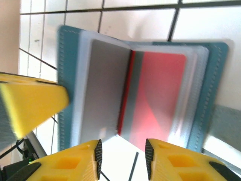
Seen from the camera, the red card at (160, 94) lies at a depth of 12 centimeters.
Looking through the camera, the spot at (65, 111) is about 11 centimeters away.
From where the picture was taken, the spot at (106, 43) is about 11 centimeters away.
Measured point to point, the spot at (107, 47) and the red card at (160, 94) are 6 centimeters apart.
